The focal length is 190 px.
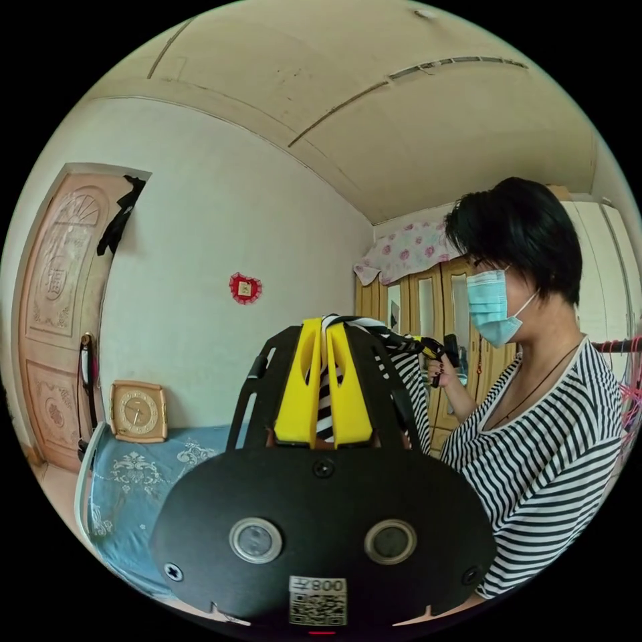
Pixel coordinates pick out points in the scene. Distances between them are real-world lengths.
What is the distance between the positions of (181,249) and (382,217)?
3.32 m

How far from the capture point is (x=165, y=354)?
104.9 cm

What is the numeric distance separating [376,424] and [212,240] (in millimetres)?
1735

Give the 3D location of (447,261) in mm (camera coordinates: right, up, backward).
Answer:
(1432, 754, -1849)

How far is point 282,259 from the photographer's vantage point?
1830 millimetres

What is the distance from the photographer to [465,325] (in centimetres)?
171.8

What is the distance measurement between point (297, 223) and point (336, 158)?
1.16 metres

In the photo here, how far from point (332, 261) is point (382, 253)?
73.2cm

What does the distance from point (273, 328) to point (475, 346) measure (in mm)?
2110

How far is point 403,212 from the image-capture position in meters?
2.91

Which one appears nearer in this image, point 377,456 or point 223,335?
point 377,456

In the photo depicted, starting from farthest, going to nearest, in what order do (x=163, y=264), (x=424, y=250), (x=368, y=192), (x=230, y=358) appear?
(x=368, y=192)
(x=424, y=250)
(x=230, y=358)
(x=163, y=264)

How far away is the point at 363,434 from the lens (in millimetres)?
62

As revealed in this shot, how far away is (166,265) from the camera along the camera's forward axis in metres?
1.04

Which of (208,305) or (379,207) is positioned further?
(379,207)

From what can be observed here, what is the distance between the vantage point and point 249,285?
1570 mm

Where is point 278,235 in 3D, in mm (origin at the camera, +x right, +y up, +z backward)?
(-485, 946, -1781)

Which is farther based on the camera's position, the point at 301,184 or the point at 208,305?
the point at 301,184

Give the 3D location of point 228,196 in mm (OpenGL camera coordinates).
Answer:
(-898, 1203, -1352)

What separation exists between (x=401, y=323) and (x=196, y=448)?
240.1cm

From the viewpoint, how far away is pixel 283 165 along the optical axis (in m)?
1.78

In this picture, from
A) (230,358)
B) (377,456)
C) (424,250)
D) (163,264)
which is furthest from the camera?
(424,250)

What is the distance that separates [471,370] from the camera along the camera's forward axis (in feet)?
5.26
